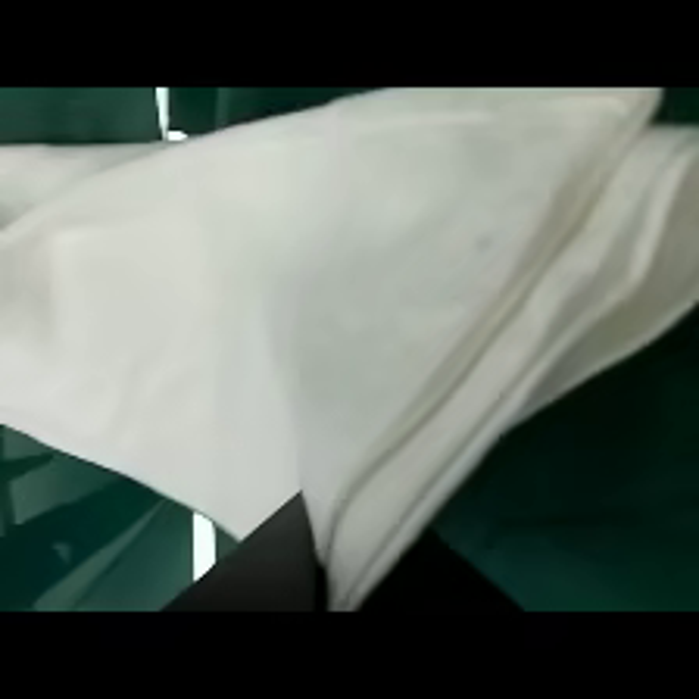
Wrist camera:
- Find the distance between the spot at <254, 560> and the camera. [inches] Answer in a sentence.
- The spot at <254, 560> is at a depth of 4.7 in.
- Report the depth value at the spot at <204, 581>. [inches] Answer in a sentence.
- The z-distance from the camera to the spot at <204, 581> is 4.4 in.
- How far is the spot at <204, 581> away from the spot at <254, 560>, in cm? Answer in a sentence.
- The distance from the spot at <204, 581> to the spot at <254, 560> is 1.1 cm.
